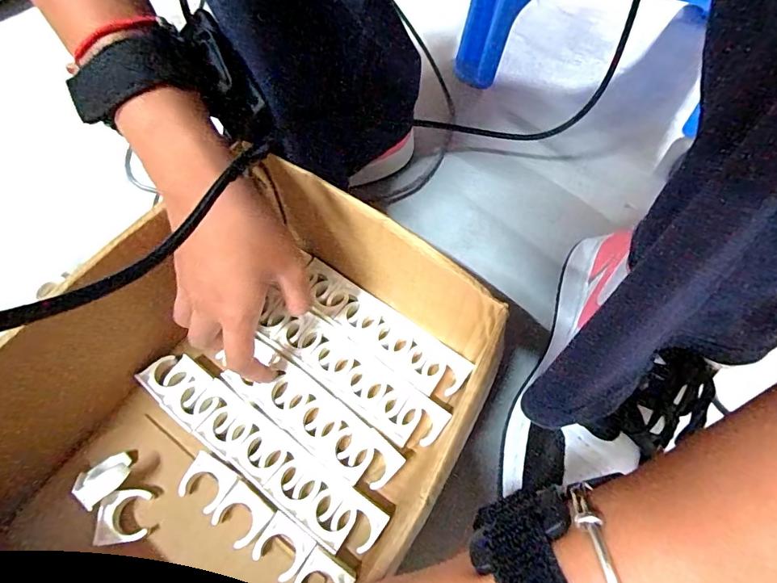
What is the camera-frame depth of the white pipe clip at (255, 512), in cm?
30.7
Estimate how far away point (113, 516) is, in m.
0.29
